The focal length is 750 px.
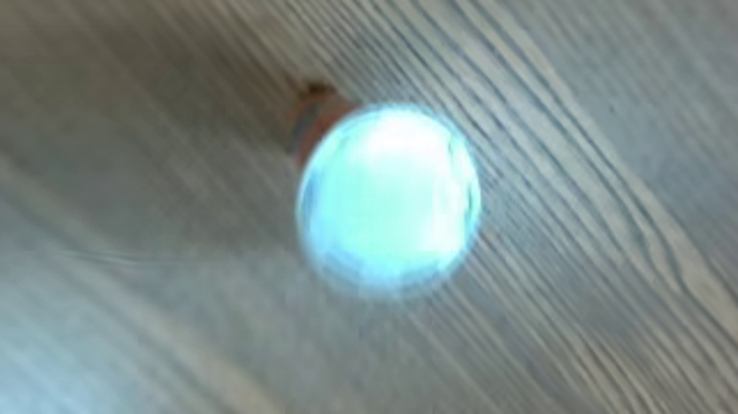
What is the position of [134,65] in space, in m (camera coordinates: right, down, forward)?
(-0.082, -0.049, 0.255)

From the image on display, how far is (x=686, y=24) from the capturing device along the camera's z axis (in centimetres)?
28.0

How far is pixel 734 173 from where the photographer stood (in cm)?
29.4

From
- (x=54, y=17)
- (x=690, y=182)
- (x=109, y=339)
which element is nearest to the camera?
(x=54, y=17)

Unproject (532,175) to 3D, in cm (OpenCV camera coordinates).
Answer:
(5.9, -1.1, 28.3)

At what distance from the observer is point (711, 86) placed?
0.939 ft

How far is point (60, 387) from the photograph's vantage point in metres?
0.273

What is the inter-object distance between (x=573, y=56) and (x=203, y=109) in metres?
0.133

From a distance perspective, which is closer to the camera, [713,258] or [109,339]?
[109,339]

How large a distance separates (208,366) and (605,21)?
0.630 feet

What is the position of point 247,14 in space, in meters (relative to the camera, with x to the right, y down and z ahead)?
(-0.043, -0.066, 0.257)

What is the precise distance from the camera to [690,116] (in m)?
0.287

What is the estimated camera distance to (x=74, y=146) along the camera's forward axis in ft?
0.842

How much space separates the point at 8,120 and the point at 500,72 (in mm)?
175

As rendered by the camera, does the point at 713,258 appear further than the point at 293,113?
Yes

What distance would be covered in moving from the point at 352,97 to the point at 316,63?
0.018 m

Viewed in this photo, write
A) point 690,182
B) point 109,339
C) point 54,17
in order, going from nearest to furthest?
1. point 54,17
2. point 109,339
3. point 690,182

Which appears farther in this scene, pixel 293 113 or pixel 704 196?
pixel 704 196

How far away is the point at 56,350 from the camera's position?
0.885ft

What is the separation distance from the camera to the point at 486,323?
0.292 m

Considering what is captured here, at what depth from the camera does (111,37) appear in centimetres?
25.2

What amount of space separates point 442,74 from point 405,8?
0.088 feet

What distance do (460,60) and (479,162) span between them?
0.037 m
